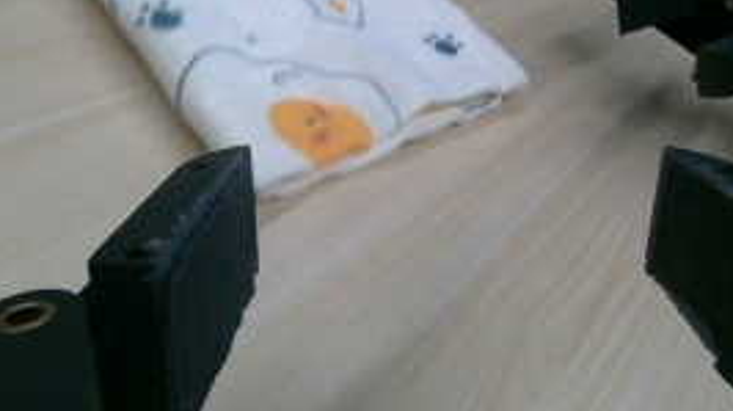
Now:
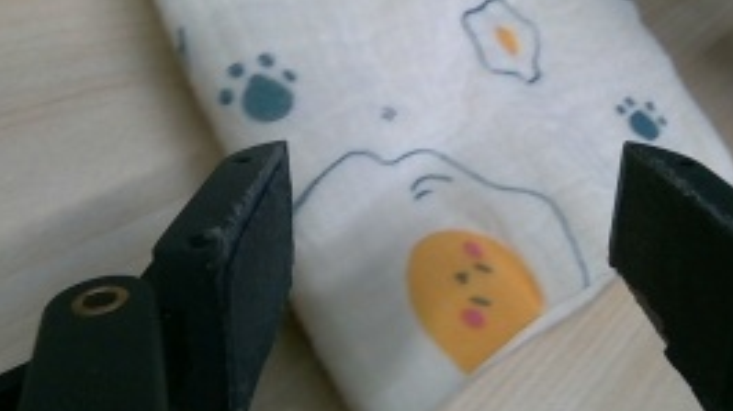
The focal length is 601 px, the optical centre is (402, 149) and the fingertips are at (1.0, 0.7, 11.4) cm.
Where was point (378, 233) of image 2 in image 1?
[248, 95]
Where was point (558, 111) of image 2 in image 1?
[378, 40]
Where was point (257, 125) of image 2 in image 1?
[161, 32]
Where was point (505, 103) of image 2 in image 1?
[338, 36]
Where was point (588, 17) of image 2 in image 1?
out of view
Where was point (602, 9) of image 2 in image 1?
out of view
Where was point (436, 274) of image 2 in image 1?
[292, 119]
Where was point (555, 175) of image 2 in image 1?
[374, 68]
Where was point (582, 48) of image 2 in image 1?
[395, 8]
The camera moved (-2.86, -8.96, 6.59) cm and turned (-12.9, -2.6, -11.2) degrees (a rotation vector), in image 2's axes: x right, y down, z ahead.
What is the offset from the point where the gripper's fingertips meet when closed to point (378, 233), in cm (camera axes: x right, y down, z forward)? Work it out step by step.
Same point in image 1: (248, 95)
Lens distortion: small
Without the rotation = (248, 95) rotated by (12.9, 2.6, 11.2) degrees = (297, -73)
Shift in y = -73 − 233 = -306 px
Pixels from centre = -73 − 149 = -222 px
Depth = (focal length × move down − pixels from centre × move ahead) / shift = (601 × (-8.96) − (-222) × 6.59) / (-306) = (-5384.96 − (-1462.98)) / (-306) = -3921.98 / (-306) = 12.8 cm
Right of the camera = (x − centre x) × depth / focal length = (378 − 402) × 12.8 / 601 = -0.5 cm
Down from the camera = (y − centre y) × depth / focal length = (233 − 149) × 12.8 / 601 = 1.8 cm
Offset = (right, down, depth) − fingertips = (-0.5, 1.8, 12.8) − (1.0, 0.7, 11.4) = (-1.5, 1.1, 1.4) cm
Is that point where the fingertips would close? maybe
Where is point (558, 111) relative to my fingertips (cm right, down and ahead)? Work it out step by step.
Same point in image 1: (378, 40)
Lens distortion: small
Without the rotation = (378, 40) rotated by (12.9, 2.6, 11.2) degrees = (442, -108)
Shift in y = -108 − 111 = -219 px
Pixels from centre = -108 − 149 = -257 px
Depth = (focal length × move down − pixels from centre × move ahead) / shift = (601 × (-8.96) − (-257) × 6.59) / (-219) = (-5384.96 − (-1693.63)) / (-219) = -3691.33 / (-219) = 16.9 cm
Right of the camera = (x − centre x) × depth / focal length = (558 − 402) × 16.9 / 601 = 4.4 cm
Down from the camera = (y − centre y) × depth / focal length = (111 − 149) × 16.9 / 601 = -1.1 cm
Offset = (right, down, depth) − fingertips = (4.4, -1.1, 16.9) − (1.0, 0.7, 11.4) = (3.4, -1.8, 5.5) cm
Is that point where the fingertips would close? no
